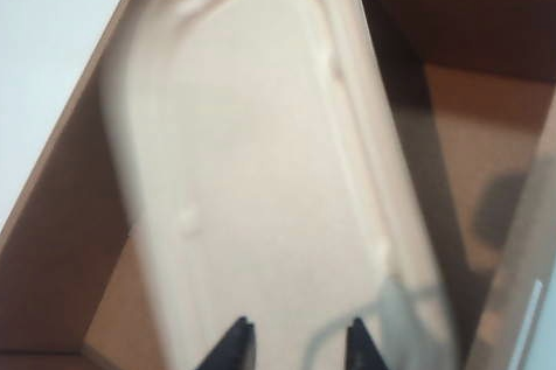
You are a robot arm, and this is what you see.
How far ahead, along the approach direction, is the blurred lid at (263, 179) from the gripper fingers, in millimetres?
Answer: 98 millimetres
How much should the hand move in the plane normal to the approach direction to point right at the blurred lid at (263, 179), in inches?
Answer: 1.0 inches left, 1.5 inches down
